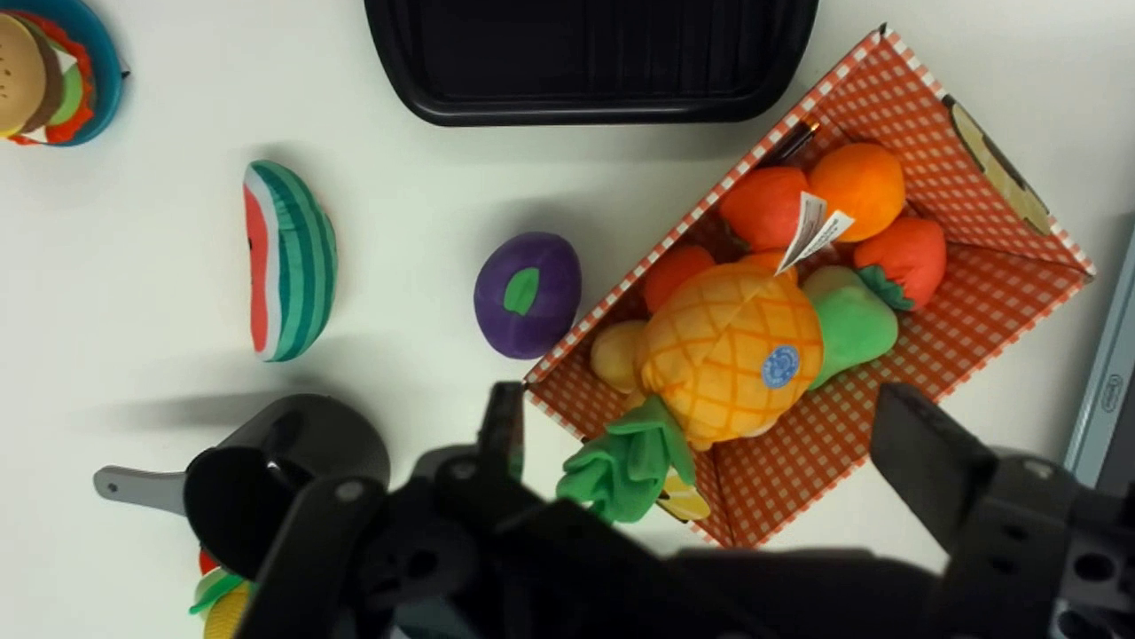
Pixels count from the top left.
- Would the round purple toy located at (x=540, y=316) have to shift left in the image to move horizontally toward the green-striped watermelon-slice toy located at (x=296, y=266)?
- yes
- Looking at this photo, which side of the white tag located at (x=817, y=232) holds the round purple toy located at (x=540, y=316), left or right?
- left
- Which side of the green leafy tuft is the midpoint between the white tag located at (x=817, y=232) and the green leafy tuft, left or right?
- right
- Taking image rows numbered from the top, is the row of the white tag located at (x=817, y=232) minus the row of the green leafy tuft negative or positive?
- negative
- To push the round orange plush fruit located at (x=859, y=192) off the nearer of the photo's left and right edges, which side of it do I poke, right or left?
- left
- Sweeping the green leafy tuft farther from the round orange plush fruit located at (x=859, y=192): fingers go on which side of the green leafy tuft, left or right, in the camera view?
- right
